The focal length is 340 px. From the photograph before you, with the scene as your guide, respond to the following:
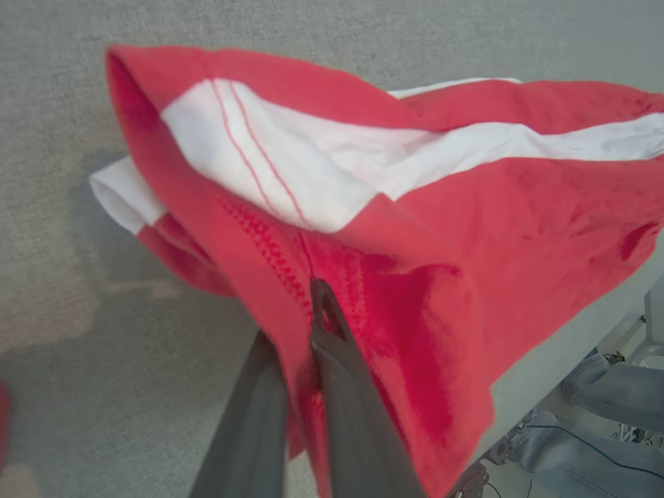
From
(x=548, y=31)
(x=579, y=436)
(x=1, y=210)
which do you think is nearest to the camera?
(x=1, y=210)

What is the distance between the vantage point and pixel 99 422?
0.431 ft

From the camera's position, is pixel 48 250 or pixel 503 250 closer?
pixel 48 250

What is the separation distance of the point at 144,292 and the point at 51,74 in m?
0.091

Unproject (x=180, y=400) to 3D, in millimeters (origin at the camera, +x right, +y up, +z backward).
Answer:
(-67, -67, -147)

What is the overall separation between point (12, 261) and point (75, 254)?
0.066ft

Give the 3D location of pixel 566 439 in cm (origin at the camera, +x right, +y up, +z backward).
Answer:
(51.2, -41.6, -76.4)

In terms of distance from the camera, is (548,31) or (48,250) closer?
(48,250)

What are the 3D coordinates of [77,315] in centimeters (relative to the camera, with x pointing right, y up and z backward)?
(-9.8, -2.6, -12.5)

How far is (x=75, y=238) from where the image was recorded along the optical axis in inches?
4.84

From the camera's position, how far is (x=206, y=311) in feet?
0.492

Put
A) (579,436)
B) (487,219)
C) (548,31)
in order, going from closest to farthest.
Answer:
(487,219)
(548,31)
(579,436)

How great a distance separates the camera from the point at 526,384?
0.317 metres

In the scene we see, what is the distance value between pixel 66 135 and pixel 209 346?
0.339ft

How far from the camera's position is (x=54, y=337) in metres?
0.121

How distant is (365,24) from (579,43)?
243 millimetres

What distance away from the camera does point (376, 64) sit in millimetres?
192

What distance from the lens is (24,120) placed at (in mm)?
113

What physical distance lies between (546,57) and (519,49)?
0.037m

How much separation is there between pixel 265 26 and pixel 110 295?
0.462ft

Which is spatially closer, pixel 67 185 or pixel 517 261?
pixel 67 185

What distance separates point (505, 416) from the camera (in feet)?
0.994

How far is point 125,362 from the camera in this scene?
0.441ft
